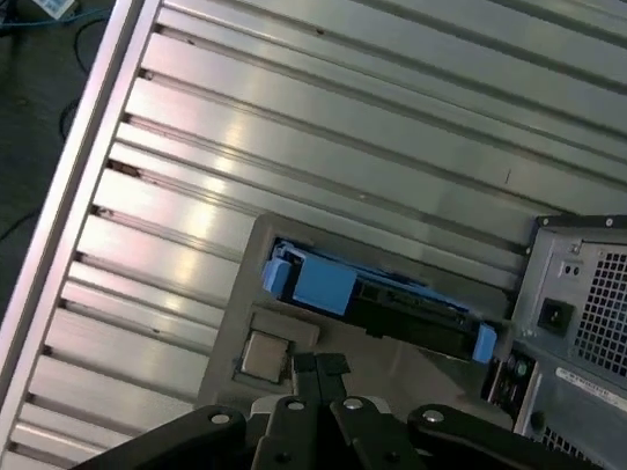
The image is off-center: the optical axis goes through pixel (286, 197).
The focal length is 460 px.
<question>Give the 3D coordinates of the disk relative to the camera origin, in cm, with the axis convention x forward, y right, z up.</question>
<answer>(22.3, 4.7, -4.8)</answer>
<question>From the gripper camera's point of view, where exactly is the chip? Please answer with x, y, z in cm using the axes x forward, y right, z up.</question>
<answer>(35.7, -1.7, -12.1)</answer>
